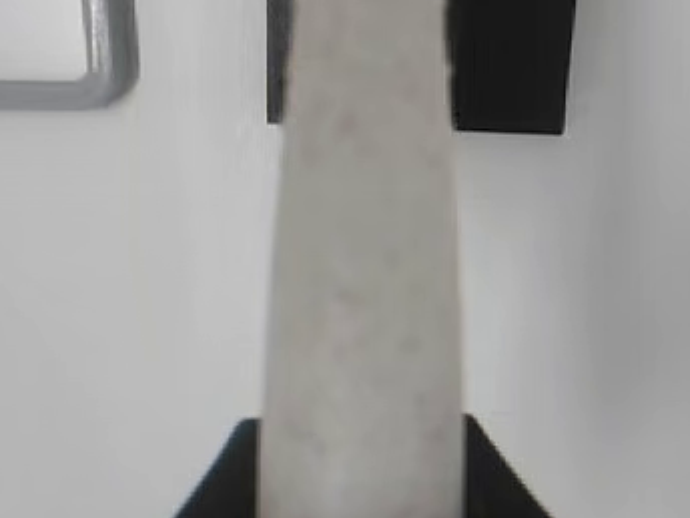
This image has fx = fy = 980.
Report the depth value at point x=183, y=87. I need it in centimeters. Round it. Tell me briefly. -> Maybe 26 centimetres.
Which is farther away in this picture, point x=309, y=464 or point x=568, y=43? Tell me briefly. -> Point x=568, y=43 is deeper.
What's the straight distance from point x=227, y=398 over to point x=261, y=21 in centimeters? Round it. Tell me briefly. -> Looks like 11 centimetres.
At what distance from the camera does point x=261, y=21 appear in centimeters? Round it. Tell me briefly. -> I'd estimate 26 centimetres.
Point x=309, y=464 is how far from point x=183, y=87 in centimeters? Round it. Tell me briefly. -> That's roughly 19 centimetres.
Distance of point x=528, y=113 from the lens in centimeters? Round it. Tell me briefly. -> Around 25 centimetres.
